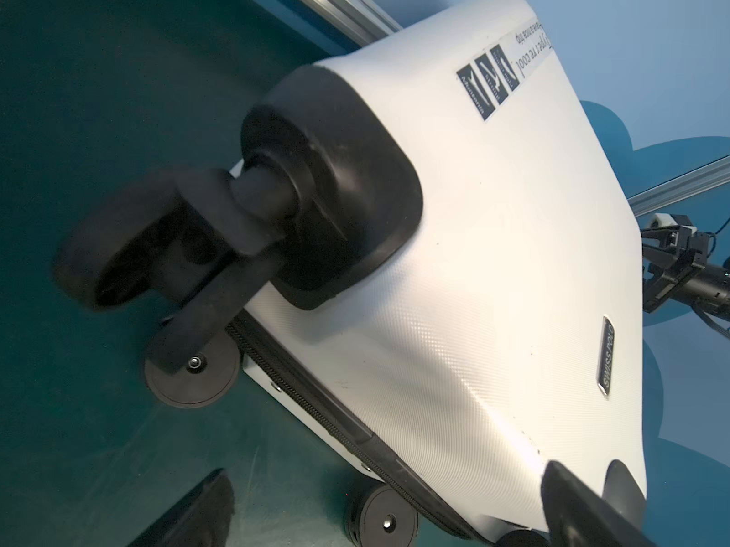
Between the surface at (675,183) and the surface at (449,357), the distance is 86.8cm.
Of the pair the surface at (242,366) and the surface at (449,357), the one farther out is the surface at (242,366).
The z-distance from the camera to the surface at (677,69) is 43.7cm.
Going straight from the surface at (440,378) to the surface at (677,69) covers 62.6cm.
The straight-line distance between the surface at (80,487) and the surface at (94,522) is 2.3cm.
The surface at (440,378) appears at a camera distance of 12.5cm.
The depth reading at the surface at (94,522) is 20.1cm.
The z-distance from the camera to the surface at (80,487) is 20.2cm.
